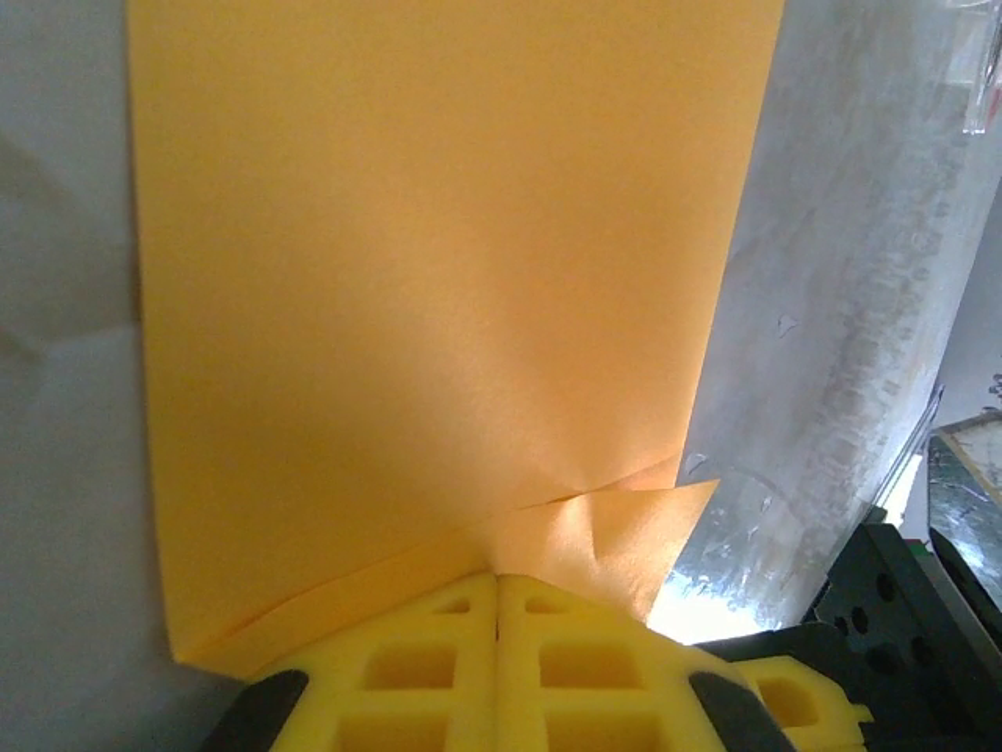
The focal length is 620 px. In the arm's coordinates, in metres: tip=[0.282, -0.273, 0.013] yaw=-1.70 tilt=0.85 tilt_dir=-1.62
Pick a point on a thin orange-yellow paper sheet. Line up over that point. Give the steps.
Thin orange-yellow paper sheet: pixel (436, 226)
Spot straight below the gripper: (484, 599)
Error right in the image ≈ -0.009 m
Error up in the image ≈ 0.057 m
Image right, in the arm's axes = (cos(yaw), sin(yaw)) = (cos(-1.70), sin(-1.70)) = (-0.129, -0.992)
Image up, in the arm's axes = (-sin(yaw), cos(yaw)) = (0.992, -0.129)
Move = error right × image right + error up × image up = -0.009 × (-0.129, -0.992) + 0.057 × (0.992, -0.129) = (0.058, 0.002) m
Target = tip + move = (0.282, -0.273) + (0.058, 0.002) = (0.340, -0.271) m
Length of the move = √(0.058² + 0.002²) = 0.058 m
Lined up before the move (within 0.02 m)? 0.058 ≥ 0.02, so no
